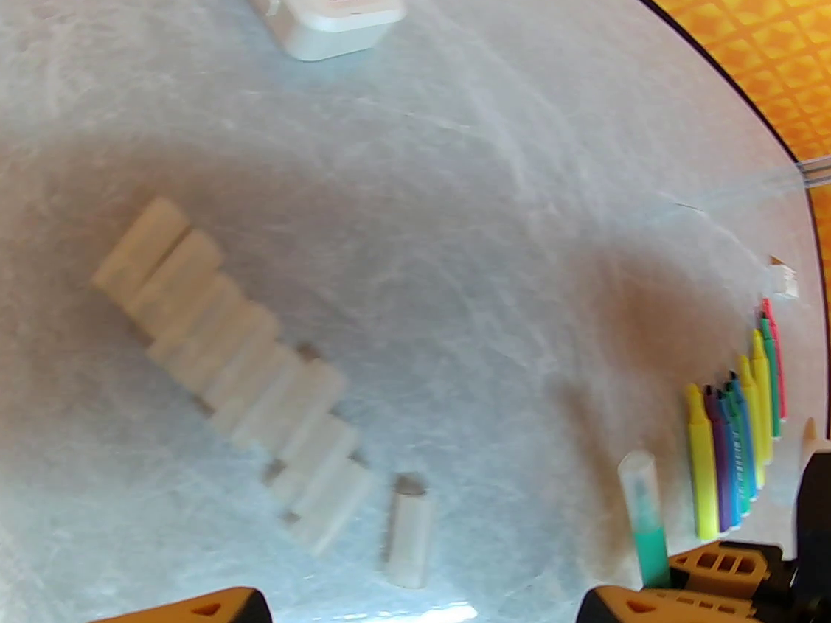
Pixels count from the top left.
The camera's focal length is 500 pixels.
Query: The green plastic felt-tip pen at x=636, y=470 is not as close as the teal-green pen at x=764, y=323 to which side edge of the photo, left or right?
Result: right
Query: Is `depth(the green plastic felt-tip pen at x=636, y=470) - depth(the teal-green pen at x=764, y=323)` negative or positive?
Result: negative
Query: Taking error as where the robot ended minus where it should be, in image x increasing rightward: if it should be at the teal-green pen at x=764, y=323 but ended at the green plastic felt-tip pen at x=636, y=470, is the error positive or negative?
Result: negative
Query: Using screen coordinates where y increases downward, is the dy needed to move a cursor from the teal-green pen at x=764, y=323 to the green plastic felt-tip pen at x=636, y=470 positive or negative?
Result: positive
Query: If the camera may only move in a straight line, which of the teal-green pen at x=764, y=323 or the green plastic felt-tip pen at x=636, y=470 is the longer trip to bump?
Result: the teal-green pen
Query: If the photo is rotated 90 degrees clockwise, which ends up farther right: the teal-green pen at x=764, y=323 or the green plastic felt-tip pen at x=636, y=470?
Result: the teal-green pen
